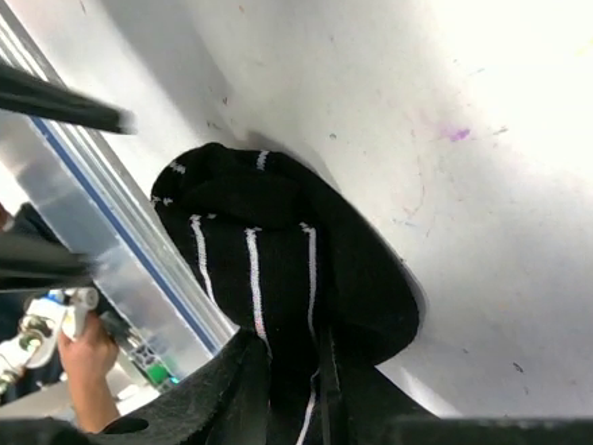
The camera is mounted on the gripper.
**Is pixel column 378, row 53 in excess of 2.5 inches from the lens?**
Yes.

**Is pixel column 507, row 410 in excess of 9 inches from the lens?**
No.

**Is pixel column 584, row 304 in excess of 1 inch from the lens?**
Yes.

**Is pixel column 500, row 360 in excess of 2 inches from the lens?**
Yes.

**Is pixel column 20, row 41 in excess of 20 inches from the lens?**
No.

**Is pixel column 335, row 23 in excess of 1.8 inches from the lens?**
Yes.

**distance camera pixel column 436, row 28
(in inches)**
2.7

**Any idea how far pixel column 507, row 410 is from pixel column 584, row 304, in inches?**
1.8

